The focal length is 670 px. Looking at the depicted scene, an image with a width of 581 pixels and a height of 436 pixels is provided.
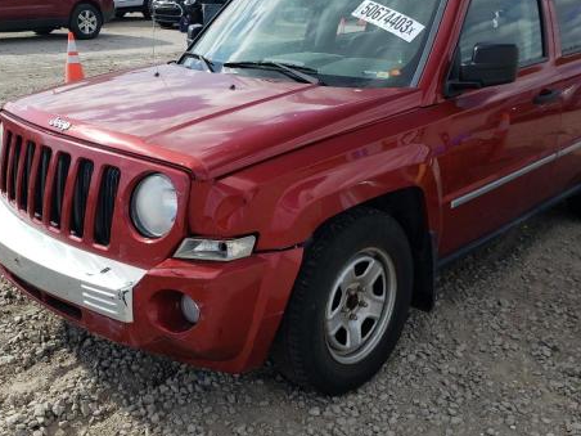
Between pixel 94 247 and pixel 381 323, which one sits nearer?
pixel 94 247

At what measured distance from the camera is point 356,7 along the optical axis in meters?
3.38

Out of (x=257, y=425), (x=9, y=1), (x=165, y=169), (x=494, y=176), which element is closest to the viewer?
(x=165, y=169)

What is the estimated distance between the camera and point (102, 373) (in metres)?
3.03

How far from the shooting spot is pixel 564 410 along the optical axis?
292 centimetres

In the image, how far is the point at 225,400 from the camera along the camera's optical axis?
9.51ft

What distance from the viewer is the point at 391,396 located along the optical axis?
2.98 meters

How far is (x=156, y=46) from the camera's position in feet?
47.3

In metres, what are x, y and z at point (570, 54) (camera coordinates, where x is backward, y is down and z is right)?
(-4.03, -0.98, 1.68)

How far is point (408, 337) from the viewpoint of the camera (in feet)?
11.3

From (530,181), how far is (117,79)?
2379mm

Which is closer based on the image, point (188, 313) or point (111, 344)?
point (188, 313)

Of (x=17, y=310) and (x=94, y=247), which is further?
(x=17, y=310)

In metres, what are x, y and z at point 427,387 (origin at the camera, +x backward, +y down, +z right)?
(-3.05, 0.76, 0.62)

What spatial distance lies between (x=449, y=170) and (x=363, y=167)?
0.66m

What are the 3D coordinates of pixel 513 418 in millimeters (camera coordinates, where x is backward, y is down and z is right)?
(-2864, 843, 938)

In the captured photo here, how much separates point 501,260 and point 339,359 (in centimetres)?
196

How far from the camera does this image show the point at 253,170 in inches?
92.9

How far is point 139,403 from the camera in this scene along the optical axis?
284cm

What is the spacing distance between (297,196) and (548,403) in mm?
1514

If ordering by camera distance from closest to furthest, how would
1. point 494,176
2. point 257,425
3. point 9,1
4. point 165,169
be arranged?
point 165,169 < point 257,425 < point 494,176 < point 9,1

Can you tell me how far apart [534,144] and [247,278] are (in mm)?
2173

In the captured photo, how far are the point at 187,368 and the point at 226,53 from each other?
168 cm
